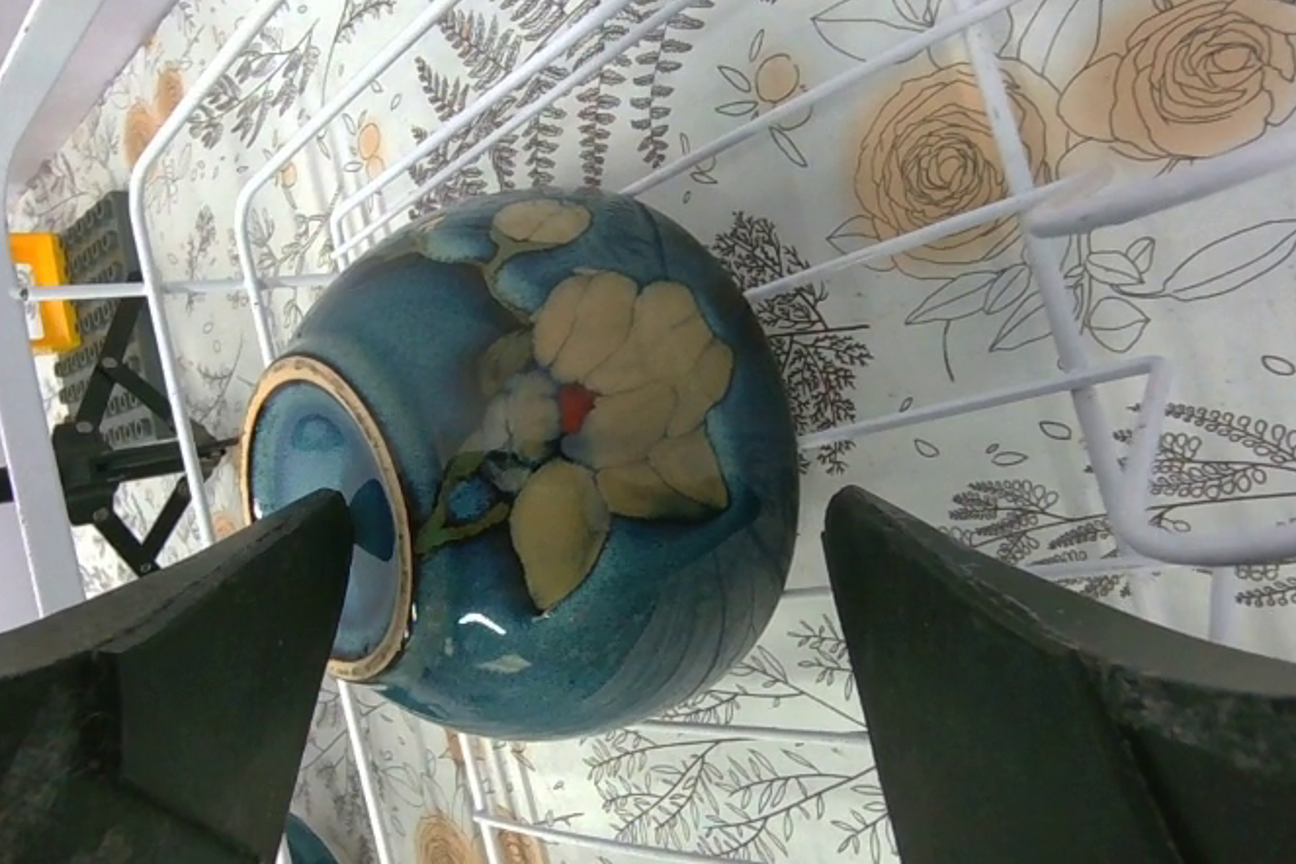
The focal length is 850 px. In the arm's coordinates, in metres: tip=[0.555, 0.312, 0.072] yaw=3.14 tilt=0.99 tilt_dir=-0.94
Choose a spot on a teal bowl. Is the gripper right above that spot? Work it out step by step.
Teal bowl: at (524, 389)
Going straight down, the gripper lands at: (587, 508)
Offset right in the image ≈ 0.003 m
Offset up in the image ≈ 0.022 m
Image right, in the arm's axes = (cos(yaw), sin(yaw)) = (cos(3.14), sin(3.14)) = (-1.000, 0.002)
Image up, in the arm's axes = (-sin(yaw), cos(yaw)) = (-0.002, -1.000)
Move = offset right × image right + offset up × image up = 0.003 × (-1.000, 0.002) + 0.022 × (-0.002, -1.000) = (-0.003, -0.022) m
Target = tip + move = (0.555, 0.312) + (-0.003, -0.022) = (0.552, 0.290) m
Distance to move = √((-0.003)² + (-0.022)²) = 0.022 m
Lined up (within 0.02 m)? 0.022 ≥ 0.02, so no
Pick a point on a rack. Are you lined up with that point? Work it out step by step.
Rack: at (1064, 208)
Going straight down, the gripper lands at: (587, 508)
Offset right in the image ≈ 0.058 m
Offset up in the image ≈ 0.052 m
Image right, in the arm's axes = (cos(yaw), sin(yaw)) = (cos(3.14), sin(3.14)) = (-1.000, 0.002)
Image up, in the arm's axes = (-sin(yaw), cos(yaw)) = (-0.002, -1.000)
Move = offset right × image right + offset up × image up = 0.058 × (-1.000, 0.002) + 0.052 × (-0.002, -1.000) = (-0.058, -0.052) m
Target = tip + move = (0.555, 0.312) + (-0.058, -0.052) = (0.497, 0.260) m
Distance to move = √((-0.058)² + (-0.052)²) = 0.078 m
Lined up (within 0.02 m)? 0.078 ≥ 0.02, so no
